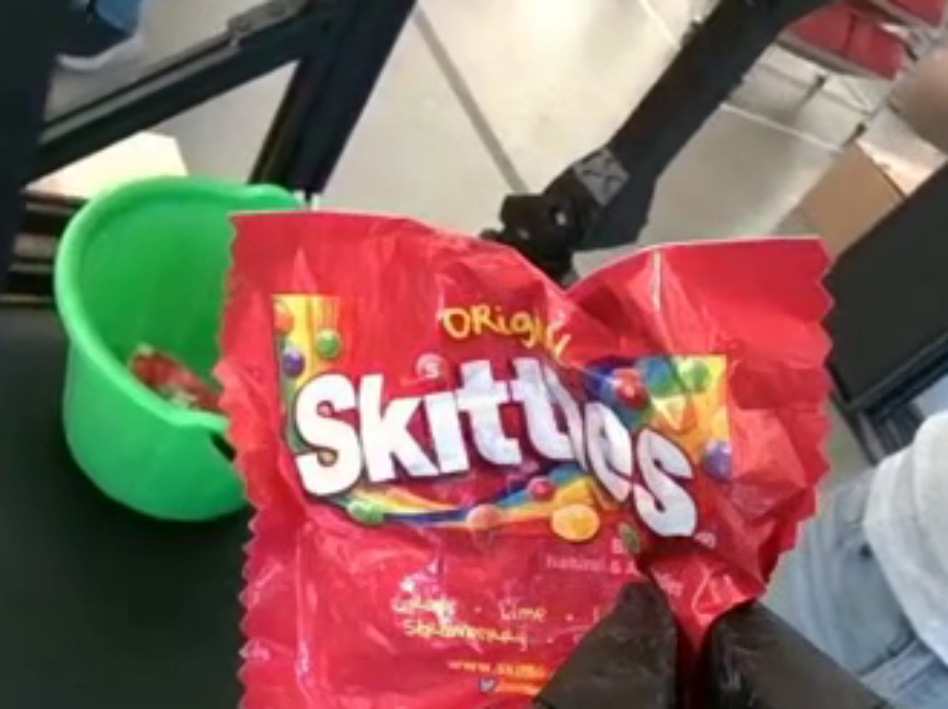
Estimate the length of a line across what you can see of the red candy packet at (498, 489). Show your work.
Actual span ≈ 7.3 cm
Edges: (245, 482), (813, 499)
Apparent span = √((813 − 245)² + (499 − 482)²) = 568 px
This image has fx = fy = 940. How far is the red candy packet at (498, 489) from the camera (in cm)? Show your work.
Distance = focal length × actual span ÷ apparent span = 940 × 7.3 ÷ 568 = 12.1 cm
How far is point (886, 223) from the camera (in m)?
2.99
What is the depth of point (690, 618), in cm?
9.5
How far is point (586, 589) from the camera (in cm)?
11.5
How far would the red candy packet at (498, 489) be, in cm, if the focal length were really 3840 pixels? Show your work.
Distance = focal length × actual span ÷ apparent span = 3840 × 7.3 ÷ 568 = 49.4 cm
